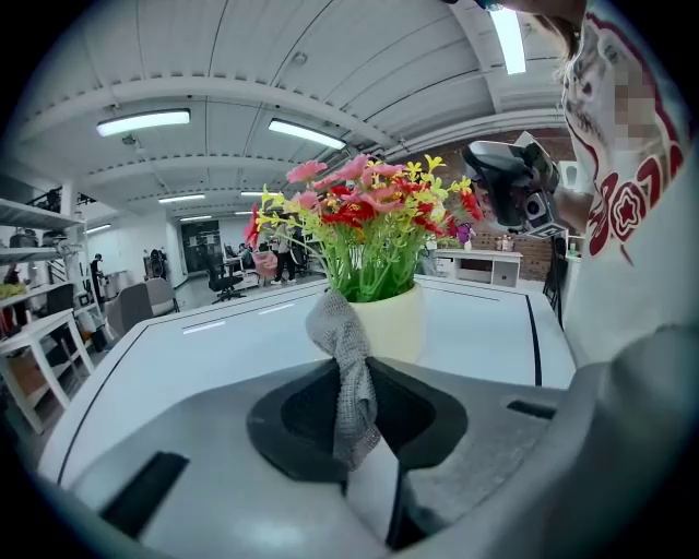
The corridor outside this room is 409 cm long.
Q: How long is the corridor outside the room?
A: The corridor outside the room is 409 cm long.
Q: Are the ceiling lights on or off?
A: On
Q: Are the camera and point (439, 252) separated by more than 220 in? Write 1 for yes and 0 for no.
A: 0
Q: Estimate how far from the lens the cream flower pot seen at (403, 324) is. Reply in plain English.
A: That's 5.4 in.
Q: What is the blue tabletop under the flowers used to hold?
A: The tabletop is white, and it holds a potted plant
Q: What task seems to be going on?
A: Wiping with a grey cloth
